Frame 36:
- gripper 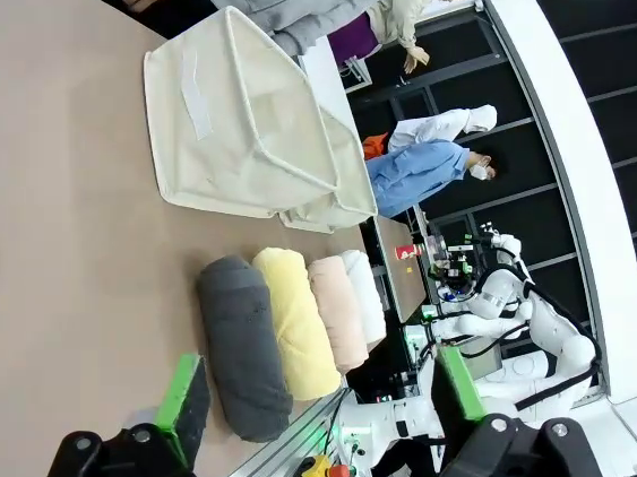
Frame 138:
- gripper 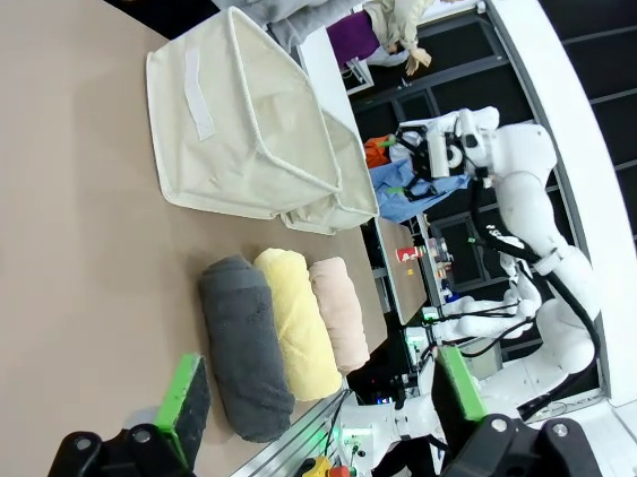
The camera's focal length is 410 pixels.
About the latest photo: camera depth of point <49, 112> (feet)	1.0
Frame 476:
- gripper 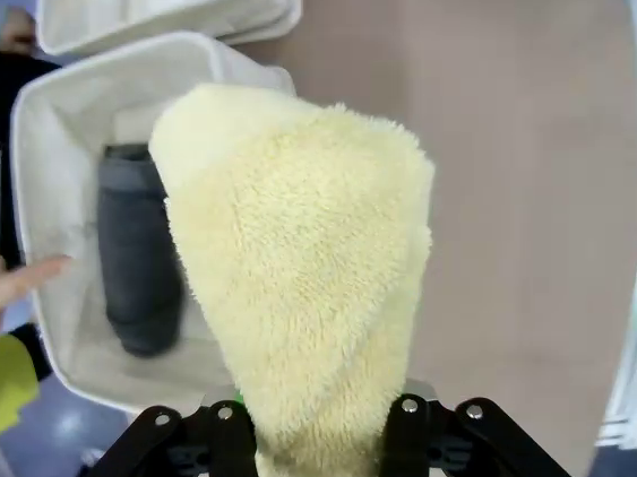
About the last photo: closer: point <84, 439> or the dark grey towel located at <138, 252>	dark grey towel located at <138, 252>
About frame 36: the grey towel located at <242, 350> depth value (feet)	1.4
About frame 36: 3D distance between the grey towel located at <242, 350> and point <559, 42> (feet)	14.8
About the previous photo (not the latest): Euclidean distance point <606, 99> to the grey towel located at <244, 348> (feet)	14.4
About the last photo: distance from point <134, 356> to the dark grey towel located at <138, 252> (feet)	0.4
